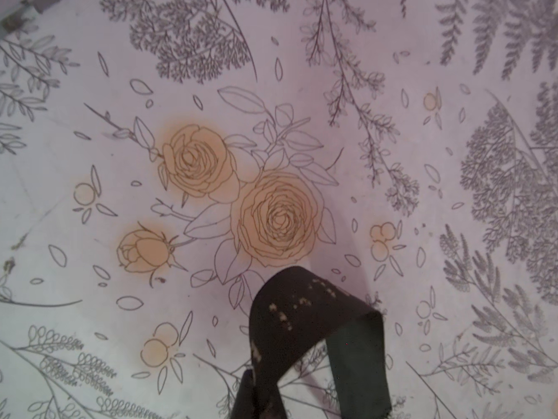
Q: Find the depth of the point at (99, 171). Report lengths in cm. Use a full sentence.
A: From the viewpoint of this photo, the point at (99, 171) is 10.4 cm away.
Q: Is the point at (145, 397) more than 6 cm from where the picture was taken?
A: Yes.
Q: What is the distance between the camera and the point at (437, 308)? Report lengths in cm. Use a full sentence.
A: Relative to the camera, the point at (437, 308) sits at a depth of 14.4 cm.
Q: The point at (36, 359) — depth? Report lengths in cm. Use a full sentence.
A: The point at (36, 359) has a depth from the camera of 9.6 cm.
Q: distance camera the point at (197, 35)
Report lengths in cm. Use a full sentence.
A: The distance from the camera to the point at (197, 35) is 11.5 cm.
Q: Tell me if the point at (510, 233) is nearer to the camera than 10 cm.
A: No.
